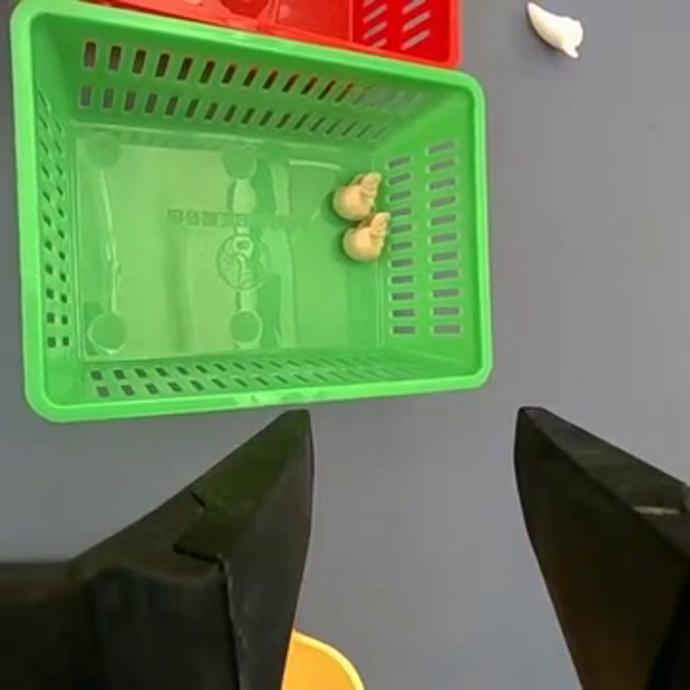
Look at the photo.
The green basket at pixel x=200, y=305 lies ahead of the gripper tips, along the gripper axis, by 0.130 m.
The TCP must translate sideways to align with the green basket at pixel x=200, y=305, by 0.068 m to the left.
